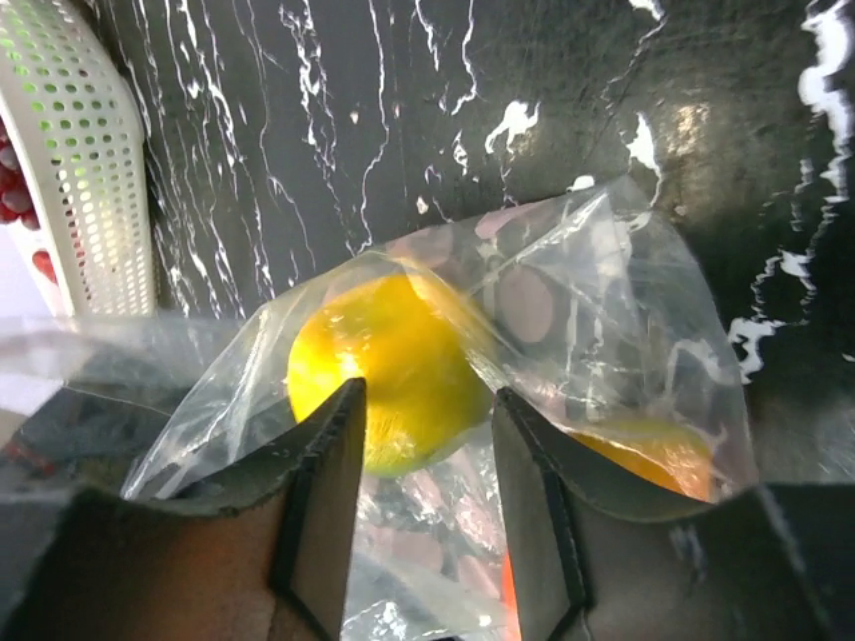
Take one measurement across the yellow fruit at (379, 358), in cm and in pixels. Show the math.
Physical size: about 6.2 cm
Edge pixels: (318, 311), (468, 427)
Size in pixels = sqrt((468 - 318)^2 + (427 - 311)^2) = 190 px
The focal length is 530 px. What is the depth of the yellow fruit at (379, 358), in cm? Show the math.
Distance = focal length * physical size / size in pixels = 530 * 6.2 / 190 = 17.3 cm
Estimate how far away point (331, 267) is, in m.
0.270
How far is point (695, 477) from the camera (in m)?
0.148
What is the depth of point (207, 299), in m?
0.444
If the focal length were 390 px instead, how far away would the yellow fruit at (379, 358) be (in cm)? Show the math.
Distance = focal length * physical size / size in pixels = 390 * 6.2 / 190 = 12.7 cm
